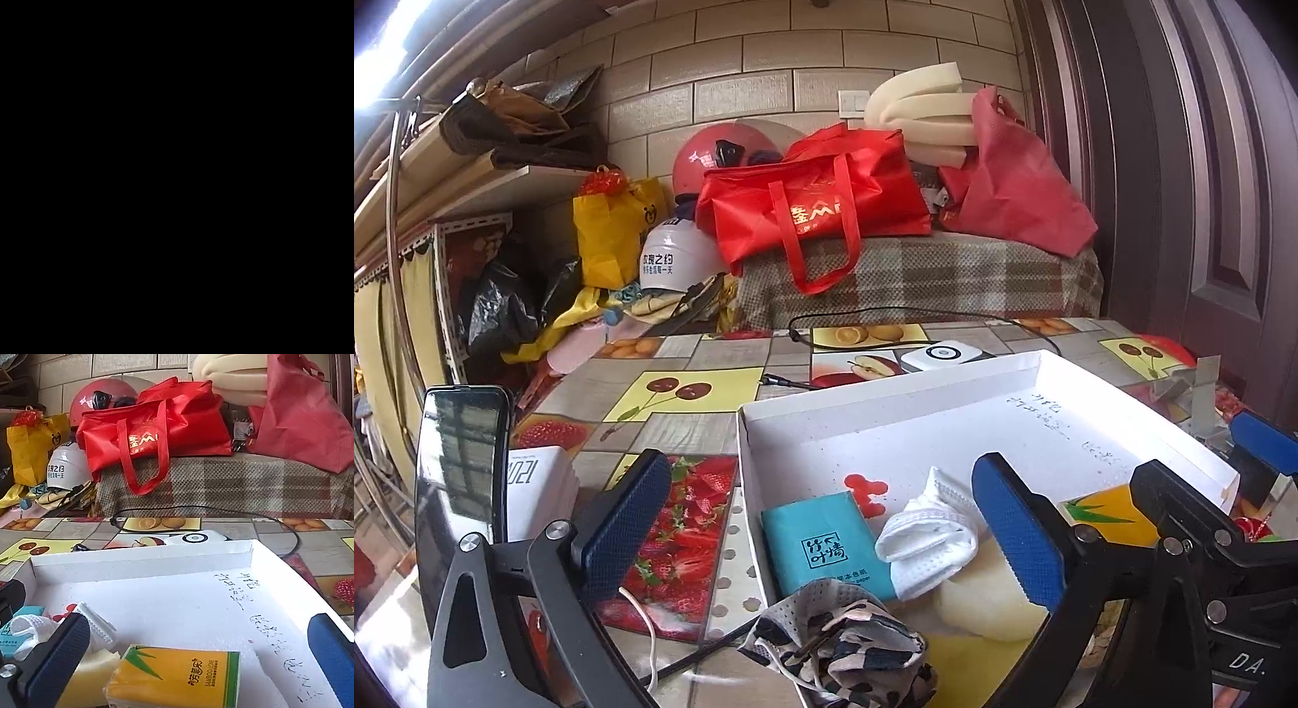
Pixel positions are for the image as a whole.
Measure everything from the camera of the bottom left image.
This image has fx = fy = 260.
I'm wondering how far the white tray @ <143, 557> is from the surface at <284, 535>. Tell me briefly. Looks like 10.7 in.
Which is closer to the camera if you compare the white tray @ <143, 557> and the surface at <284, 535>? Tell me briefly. The white tray @ <143, 557>, it seems.
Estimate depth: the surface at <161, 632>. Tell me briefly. Maybe 9.0 in.
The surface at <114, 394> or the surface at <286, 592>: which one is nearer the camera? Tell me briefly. Looks like the surface at <286, 592>.
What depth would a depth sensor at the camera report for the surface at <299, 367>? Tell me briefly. 22.0 in.
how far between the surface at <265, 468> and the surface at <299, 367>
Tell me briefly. About 13.1 in, straight-line.
